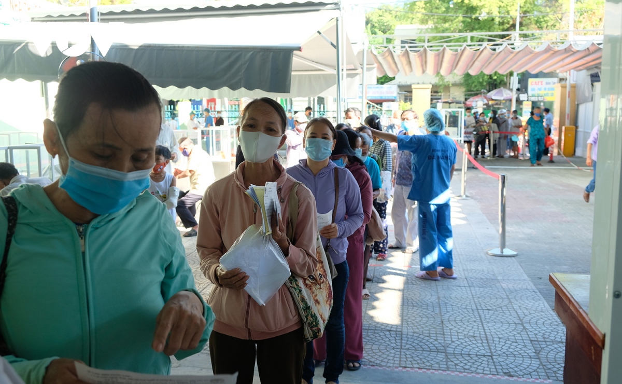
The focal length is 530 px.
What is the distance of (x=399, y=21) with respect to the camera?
60875mm

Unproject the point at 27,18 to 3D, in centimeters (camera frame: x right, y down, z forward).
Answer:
(-478, -291, 892)

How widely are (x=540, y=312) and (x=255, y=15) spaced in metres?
5.27

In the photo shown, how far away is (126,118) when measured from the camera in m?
1.34

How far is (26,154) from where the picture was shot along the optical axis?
23.6 ft

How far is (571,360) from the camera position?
2.56 metres

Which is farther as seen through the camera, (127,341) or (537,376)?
(537,376)

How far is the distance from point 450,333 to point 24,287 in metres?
4.47

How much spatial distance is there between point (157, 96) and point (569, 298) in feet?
6.77

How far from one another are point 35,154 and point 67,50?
3009 millimetres

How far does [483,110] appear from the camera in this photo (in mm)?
36969

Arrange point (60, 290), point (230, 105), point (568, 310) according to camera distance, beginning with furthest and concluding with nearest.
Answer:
point (230, 105)
point (568, 310)
point (60, 290)

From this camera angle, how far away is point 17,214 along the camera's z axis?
50.7 inches

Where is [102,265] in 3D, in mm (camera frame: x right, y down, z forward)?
(-532, 187, 1352)

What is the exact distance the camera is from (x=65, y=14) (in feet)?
28.7

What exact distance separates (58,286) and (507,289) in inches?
238

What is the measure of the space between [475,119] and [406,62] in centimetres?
837

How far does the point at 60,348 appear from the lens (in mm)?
1299

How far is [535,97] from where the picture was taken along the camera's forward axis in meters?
30.9

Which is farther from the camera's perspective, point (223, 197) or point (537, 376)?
point (537, 376)

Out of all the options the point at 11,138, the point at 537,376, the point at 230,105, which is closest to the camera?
the point at 537,376

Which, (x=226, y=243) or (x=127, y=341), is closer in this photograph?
(x=127, y=341)

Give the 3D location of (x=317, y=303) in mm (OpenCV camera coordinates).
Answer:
(33, 563, 2686)
